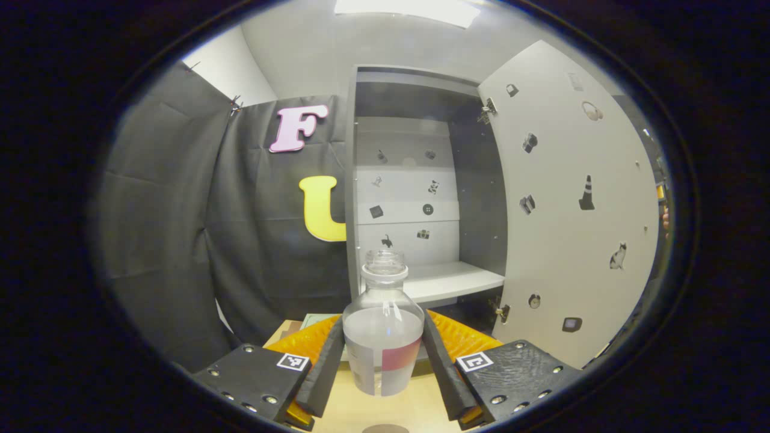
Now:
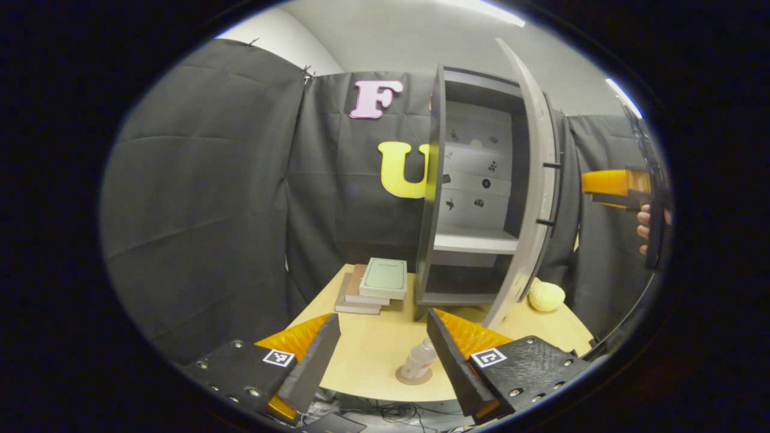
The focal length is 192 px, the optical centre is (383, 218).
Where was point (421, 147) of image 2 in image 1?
[346, 177]
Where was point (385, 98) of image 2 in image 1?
[308, 126]
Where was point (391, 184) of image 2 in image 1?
[317, 227]
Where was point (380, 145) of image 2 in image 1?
[301, 182]
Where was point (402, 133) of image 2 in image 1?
[327, 164]
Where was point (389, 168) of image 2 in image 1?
[313, 208]
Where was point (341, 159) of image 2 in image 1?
[259, 200]
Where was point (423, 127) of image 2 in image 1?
[347, 155]
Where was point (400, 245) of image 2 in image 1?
[339, 295]
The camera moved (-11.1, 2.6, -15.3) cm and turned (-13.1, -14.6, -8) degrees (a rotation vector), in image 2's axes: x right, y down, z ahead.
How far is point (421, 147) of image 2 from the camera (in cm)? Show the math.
Match in image 1: (346, 177)
Lens distortion: too large to triangulate
Depth by eye ≈ 91.5 cm
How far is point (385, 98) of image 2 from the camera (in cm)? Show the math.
Match in image 1: (308, 126)
Lens distortion: too large to triangulate
Depth by eye ≈ 90.5 cm
